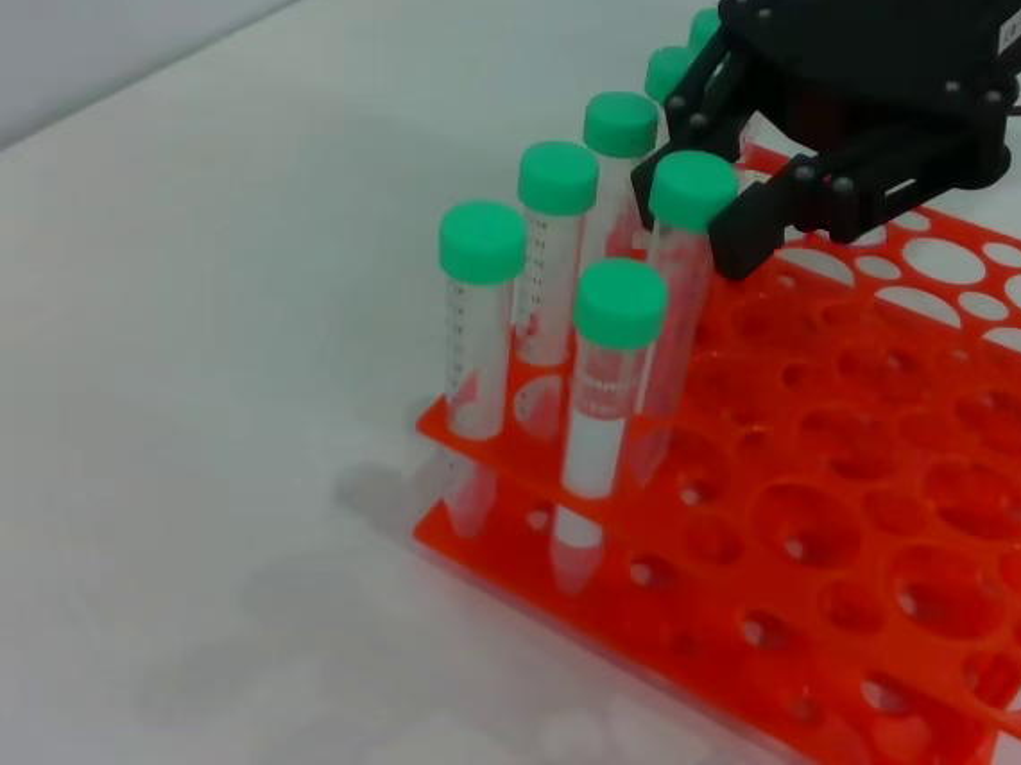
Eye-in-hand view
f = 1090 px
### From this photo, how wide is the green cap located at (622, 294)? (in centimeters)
It measures about 2.0cm.

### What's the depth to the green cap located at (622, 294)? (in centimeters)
It's about 24.0cm away.

